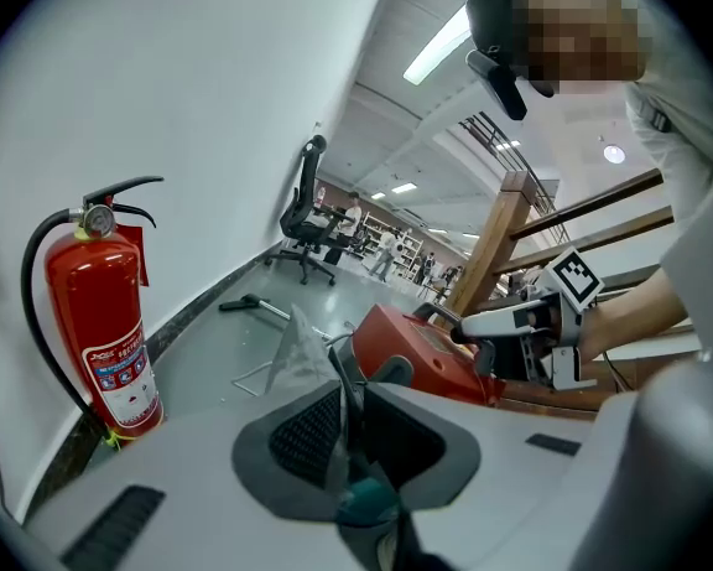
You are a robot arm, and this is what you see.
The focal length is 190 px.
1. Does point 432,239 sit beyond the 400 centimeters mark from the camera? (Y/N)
Y.
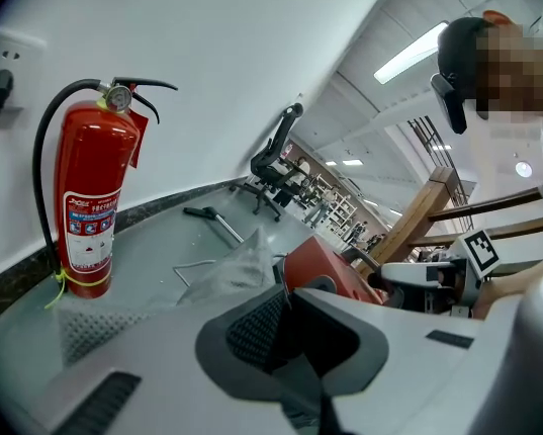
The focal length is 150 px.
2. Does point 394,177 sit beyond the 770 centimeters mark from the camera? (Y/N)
N.
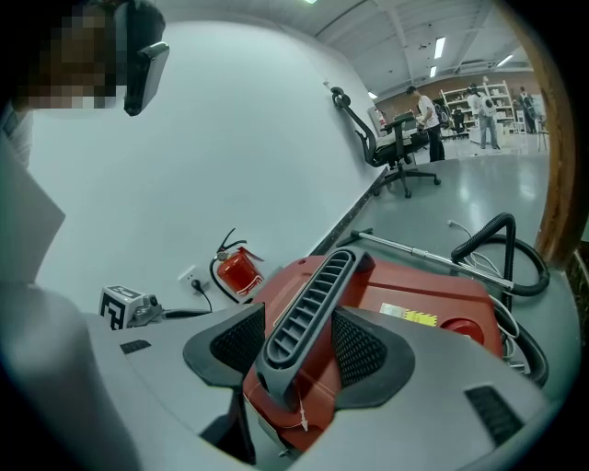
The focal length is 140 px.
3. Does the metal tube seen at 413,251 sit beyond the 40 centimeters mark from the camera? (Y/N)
Y.
